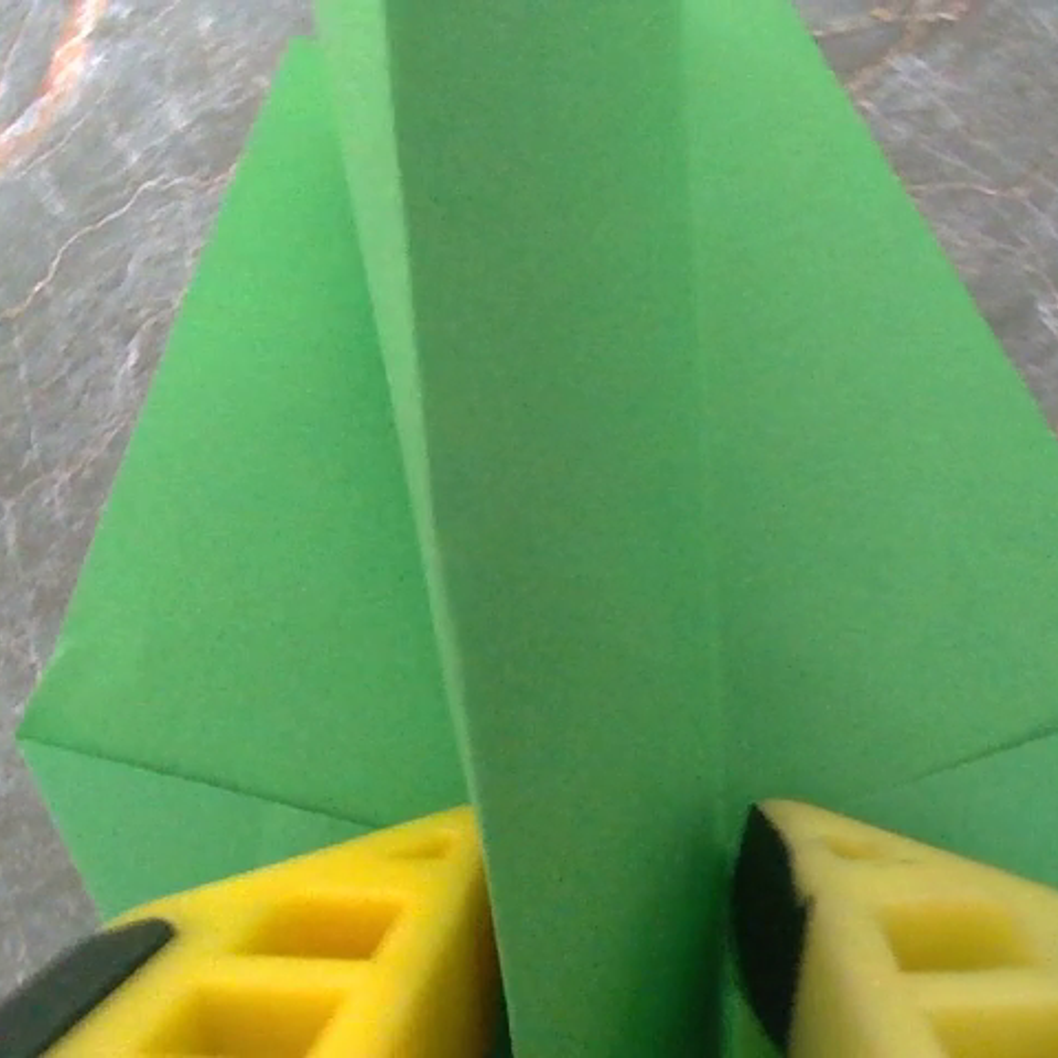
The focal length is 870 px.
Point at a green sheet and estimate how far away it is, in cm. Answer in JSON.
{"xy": [728, 490], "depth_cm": 9.6}
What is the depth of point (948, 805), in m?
0.086
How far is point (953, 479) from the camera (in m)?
0.091
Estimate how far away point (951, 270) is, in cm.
9.7
